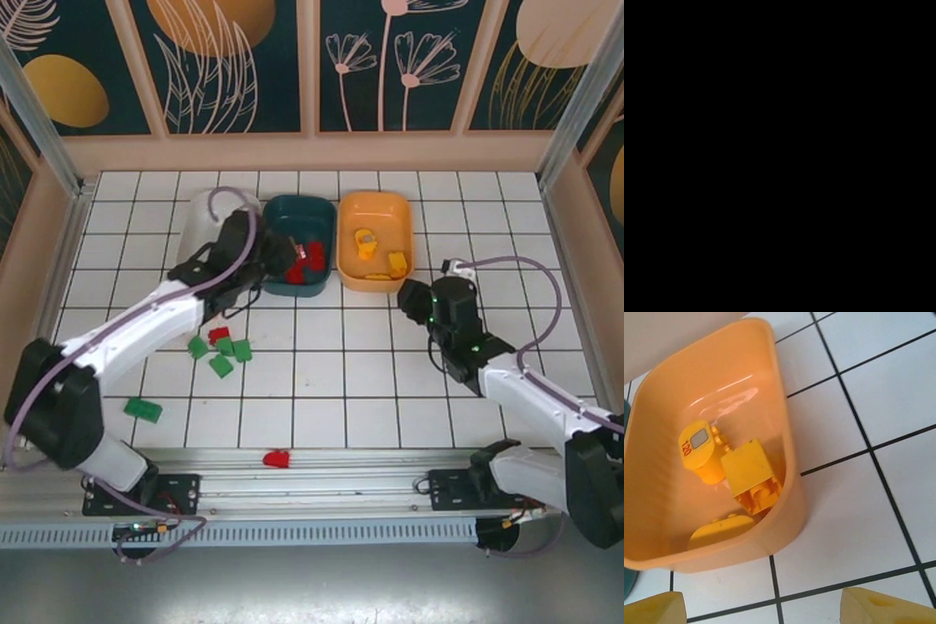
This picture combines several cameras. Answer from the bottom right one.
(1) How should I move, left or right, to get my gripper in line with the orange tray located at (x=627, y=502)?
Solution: Left
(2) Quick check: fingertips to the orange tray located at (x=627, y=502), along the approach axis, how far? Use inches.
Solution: Around 6.5 inches
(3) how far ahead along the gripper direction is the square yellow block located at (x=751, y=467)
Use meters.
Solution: Around 0.123 meters
